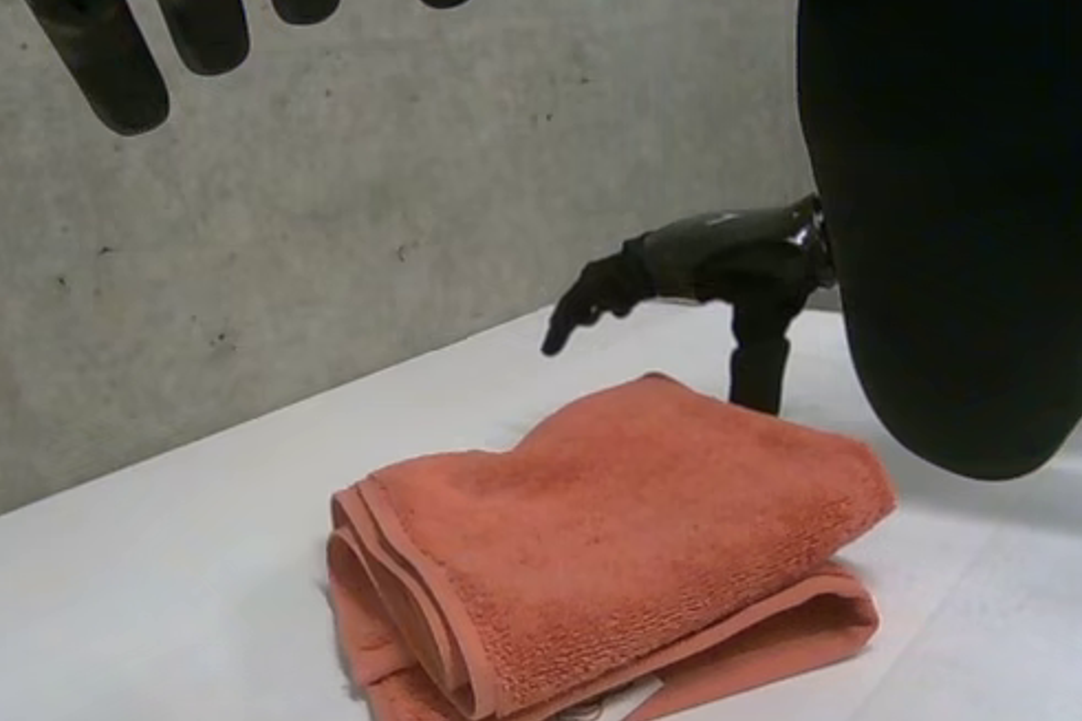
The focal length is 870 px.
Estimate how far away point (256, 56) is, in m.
0.719
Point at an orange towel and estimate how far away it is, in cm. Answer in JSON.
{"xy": [659, 525], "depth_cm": 34.1}
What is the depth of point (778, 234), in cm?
41.4
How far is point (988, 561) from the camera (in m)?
0.384
